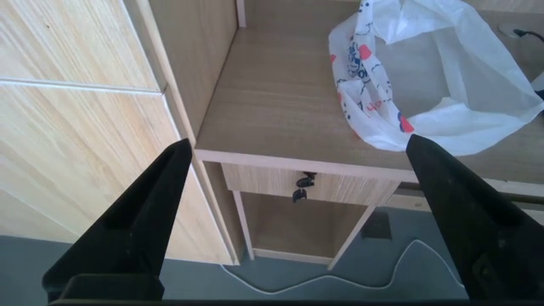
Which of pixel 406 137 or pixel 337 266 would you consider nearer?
pixel 406 137

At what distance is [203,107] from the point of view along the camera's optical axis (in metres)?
0.44

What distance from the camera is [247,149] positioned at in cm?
41.7

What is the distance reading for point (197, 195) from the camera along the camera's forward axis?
0.53 meters

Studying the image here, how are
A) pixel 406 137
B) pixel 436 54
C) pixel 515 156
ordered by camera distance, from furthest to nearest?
pixel 436 54, pixel 515 156, pixel 406 137

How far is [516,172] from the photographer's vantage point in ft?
1.35

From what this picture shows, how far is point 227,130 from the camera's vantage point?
437mm

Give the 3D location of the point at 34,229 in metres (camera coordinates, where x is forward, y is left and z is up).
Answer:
(0.863, 0.738, -0.221)

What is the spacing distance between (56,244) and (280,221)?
81.5cm

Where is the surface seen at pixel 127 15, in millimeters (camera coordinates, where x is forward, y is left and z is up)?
(252, 132, 128)

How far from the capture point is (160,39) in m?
0.29

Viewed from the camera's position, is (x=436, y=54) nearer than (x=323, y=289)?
Yes

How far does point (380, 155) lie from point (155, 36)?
12.89 inches

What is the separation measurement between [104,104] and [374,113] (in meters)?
0.35

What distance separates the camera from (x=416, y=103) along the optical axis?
47.3cm

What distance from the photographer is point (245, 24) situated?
59.6 centimetres

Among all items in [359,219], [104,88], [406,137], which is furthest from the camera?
[359,219]

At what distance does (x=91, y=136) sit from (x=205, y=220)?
29.9cm

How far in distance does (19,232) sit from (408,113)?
3.888 feet

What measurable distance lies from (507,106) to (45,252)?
1355 mm

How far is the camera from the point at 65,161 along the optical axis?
0.47 meters

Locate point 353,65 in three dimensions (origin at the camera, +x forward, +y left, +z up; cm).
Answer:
(43.6, -12.0, 14.2)

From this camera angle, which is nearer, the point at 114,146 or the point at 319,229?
the point at 114,146
